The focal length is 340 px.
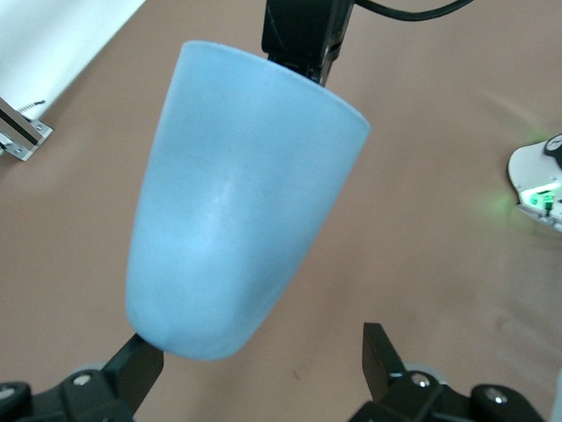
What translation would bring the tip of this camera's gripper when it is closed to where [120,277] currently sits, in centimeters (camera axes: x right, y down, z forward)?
(-28.7, 5.2, 45.4)

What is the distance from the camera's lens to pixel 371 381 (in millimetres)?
133

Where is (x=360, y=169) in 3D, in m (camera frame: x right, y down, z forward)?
(0.170, -0.101, 0.756)

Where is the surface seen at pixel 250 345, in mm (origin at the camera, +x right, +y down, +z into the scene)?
(-61, 242, 628)

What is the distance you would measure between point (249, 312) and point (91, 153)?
26.82 inches

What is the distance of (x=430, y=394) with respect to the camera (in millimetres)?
99

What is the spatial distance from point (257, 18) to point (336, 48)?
695mm

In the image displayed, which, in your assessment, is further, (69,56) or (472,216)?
(472,216)

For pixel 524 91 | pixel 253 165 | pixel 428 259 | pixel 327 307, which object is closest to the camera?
pixel 253 165

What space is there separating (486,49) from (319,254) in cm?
74.3

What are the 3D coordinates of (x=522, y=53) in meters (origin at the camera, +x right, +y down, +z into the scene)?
(0.660, -0.445, 0.931)

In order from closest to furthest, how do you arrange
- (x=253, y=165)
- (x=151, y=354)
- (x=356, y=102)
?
(x=253, y=165)
(x=151, y=354)
(x=356, y=102)

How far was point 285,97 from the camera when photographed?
0.298ft

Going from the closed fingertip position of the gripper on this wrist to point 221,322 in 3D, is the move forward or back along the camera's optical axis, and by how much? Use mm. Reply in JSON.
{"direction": "back", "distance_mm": 58}

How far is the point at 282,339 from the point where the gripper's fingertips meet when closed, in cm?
50.7

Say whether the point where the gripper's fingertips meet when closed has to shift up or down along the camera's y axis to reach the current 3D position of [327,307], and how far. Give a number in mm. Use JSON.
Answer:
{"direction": "down", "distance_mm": 120}

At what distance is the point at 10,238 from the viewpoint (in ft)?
1.977

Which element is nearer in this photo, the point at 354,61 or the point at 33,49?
the point at 33,49

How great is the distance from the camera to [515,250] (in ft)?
2.549

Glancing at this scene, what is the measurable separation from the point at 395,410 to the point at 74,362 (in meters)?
0.650

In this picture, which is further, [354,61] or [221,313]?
[354,61]

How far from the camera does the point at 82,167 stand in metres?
0.653

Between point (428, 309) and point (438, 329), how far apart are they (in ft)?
0.148

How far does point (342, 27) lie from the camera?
0.684 feet

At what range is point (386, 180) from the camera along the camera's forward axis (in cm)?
76.1

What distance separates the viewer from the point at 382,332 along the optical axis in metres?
0.141

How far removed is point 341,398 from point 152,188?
0.651 m
